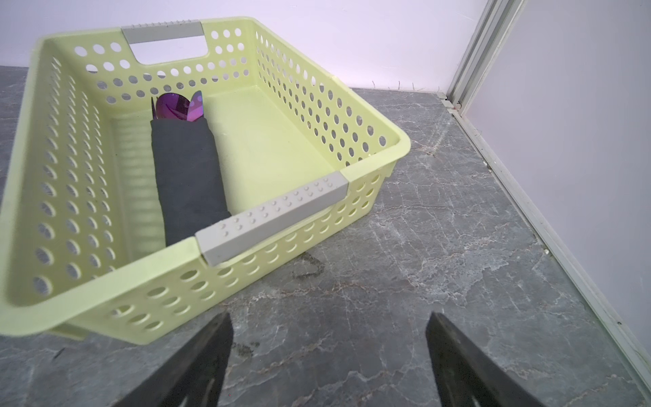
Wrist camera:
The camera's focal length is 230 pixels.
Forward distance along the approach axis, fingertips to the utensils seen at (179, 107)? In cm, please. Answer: 22.3 centimetres.
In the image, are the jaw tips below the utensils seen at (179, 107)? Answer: Yes.
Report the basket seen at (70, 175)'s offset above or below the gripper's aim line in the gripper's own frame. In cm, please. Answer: Up by 3.1 centimetres.
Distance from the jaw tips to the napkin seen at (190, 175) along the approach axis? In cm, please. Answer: 12.5 centimetres.
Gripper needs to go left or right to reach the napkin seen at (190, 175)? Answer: Left.
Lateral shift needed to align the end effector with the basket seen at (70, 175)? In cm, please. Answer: Left by 16.9 centimetres.
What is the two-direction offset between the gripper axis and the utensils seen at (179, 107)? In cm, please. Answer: Left by 17.2 centimetres / up by 5.4 centimetres.
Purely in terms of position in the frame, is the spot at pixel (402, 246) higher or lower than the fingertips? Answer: Higher.
